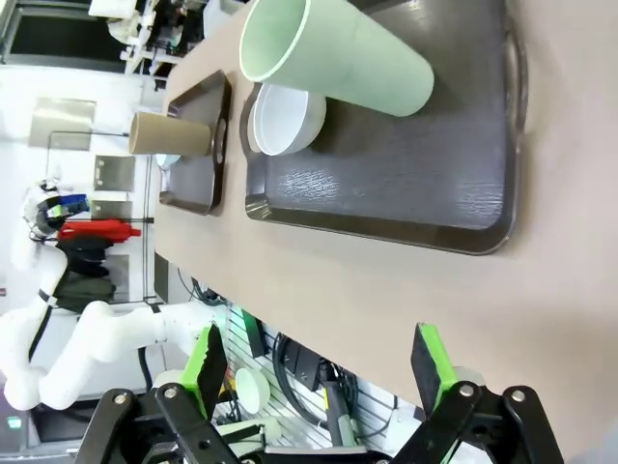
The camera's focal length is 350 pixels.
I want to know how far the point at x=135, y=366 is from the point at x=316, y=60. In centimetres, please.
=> 484.7 cm.
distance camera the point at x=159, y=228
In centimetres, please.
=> 100.6 cm.
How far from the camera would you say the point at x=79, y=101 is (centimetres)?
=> 317.7 cm.
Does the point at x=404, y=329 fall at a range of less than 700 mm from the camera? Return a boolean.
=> True
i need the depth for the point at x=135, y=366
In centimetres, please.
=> 404.0 cm.
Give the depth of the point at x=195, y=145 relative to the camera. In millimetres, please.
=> 660 mm.
